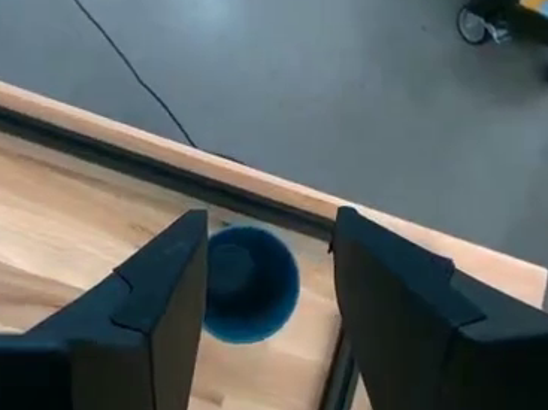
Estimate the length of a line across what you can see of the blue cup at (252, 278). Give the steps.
Physical span ≈ 7.7 cm
Edges: (249, 342), (256, 229)
Span in the image = √((256 − 249)² + (342 − 229)²) = 113 px
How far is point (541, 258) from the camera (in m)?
1.41
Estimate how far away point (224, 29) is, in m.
1.40
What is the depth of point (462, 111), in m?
1.46
